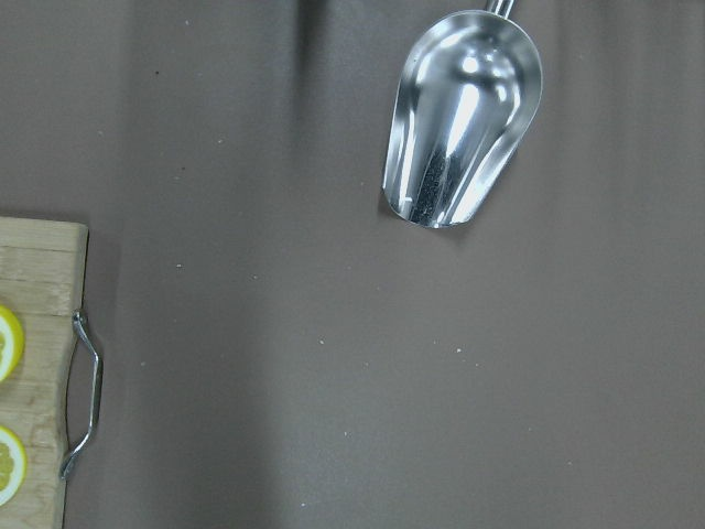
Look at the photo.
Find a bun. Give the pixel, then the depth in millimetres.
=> Bun not found
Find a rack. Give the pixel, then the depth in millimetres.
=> Not visible
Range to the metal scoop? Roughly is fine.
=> 358 mm
